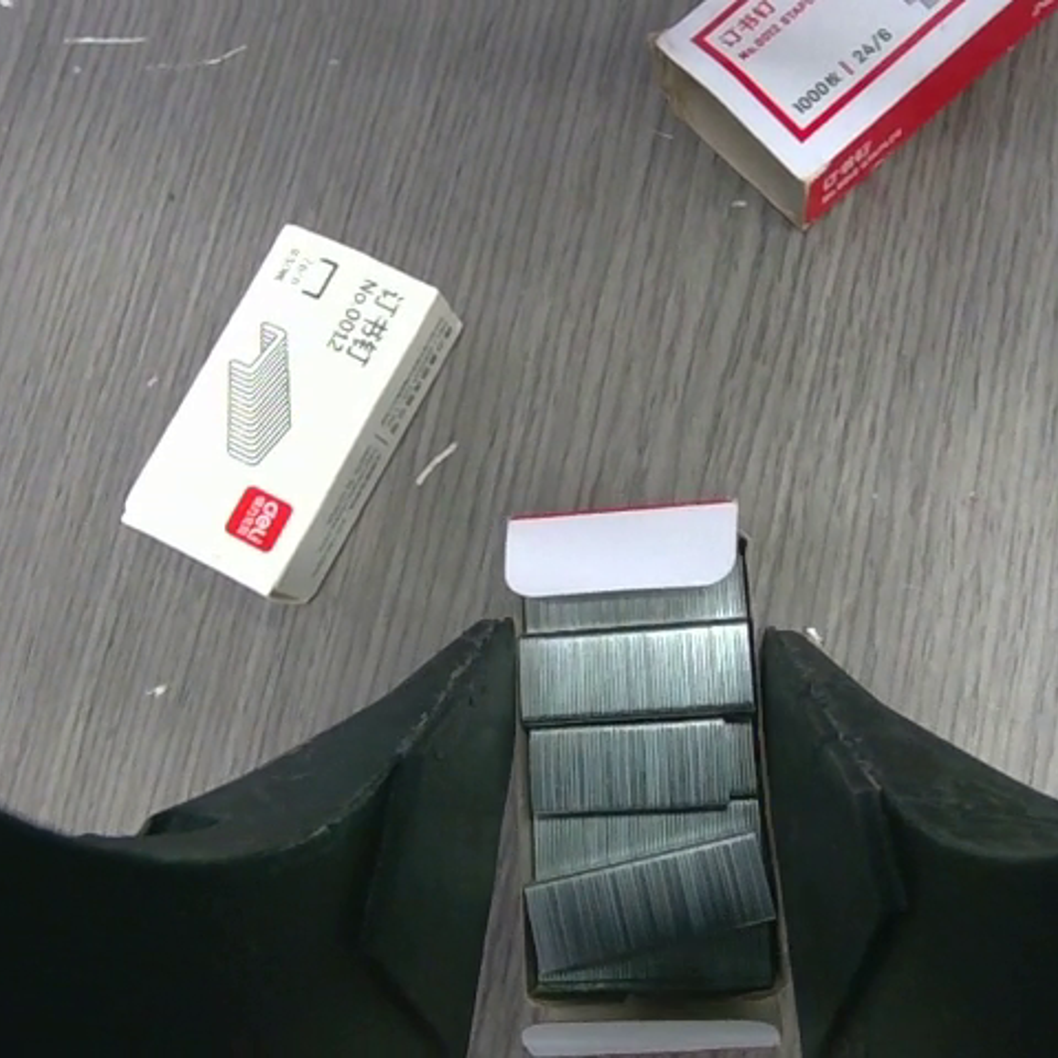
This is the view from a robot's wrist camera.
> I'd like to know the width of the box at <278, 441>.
3.2 cm.
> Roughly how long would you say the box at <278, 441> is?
5.5 cm.
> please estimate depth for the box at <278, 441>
15.0 cm.
